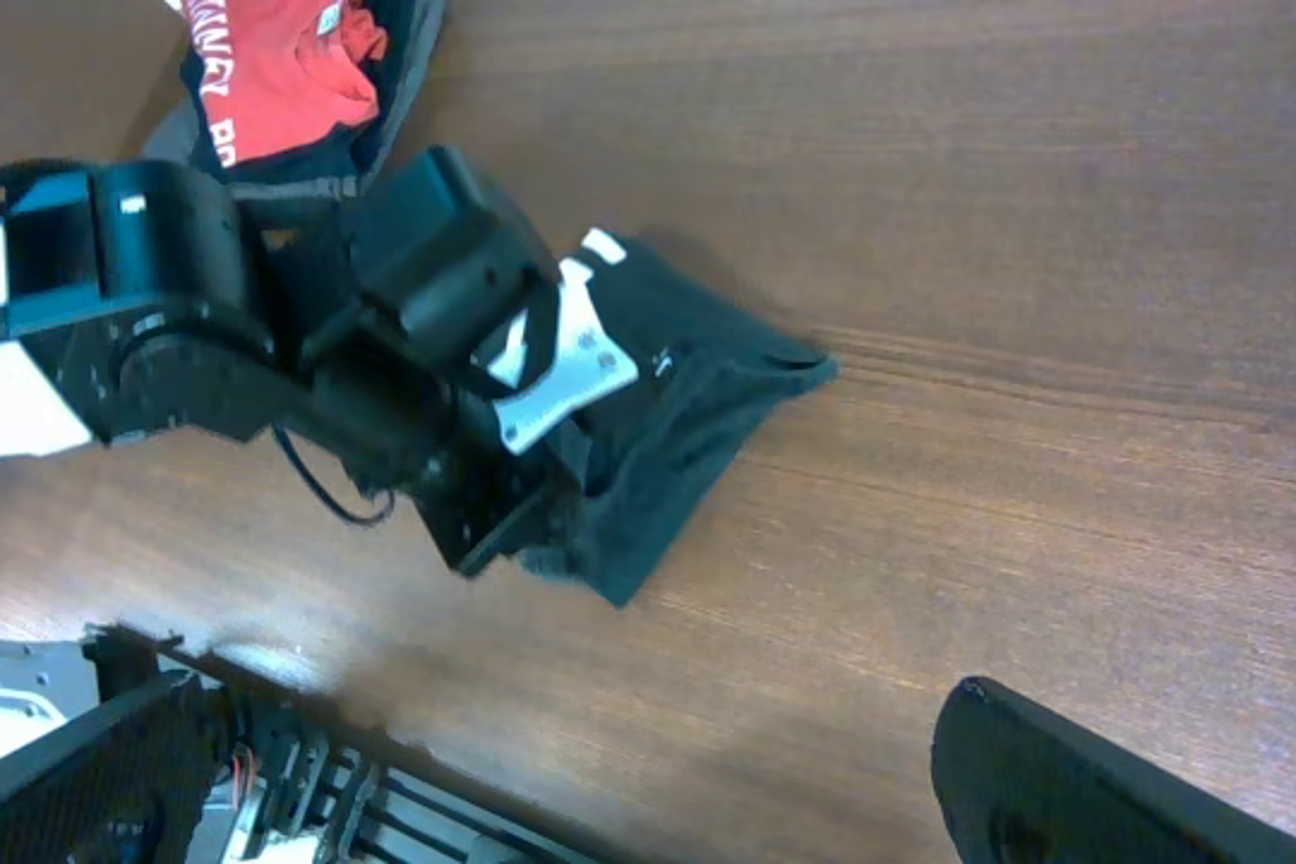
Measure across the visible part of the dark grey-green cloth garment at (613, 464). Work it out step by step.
True size ≈ 21.5 cm
Edges: (547, 575), (714, 297)
Size in the image = √((714 − 547)² + (575 − 297)²) = 324 px
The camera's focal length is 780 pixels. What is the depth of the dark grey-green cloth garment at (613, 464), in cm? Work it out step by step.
Distance from the camera = focal length × true size ÷ size in the image = 780 × 21.5 ÷ 324 = 51.8 cm
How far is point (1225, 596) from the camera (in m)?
0.388
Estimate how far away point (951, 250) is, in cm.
50.9
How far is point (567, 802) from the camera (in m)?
0.479
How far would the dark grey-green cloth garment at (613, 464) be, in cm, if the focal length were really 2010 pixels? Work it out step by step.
Distance from the camera = focal length × true size ÷ size in the image = 2010 × 21.5 ÷ 324 = 133.4 cm
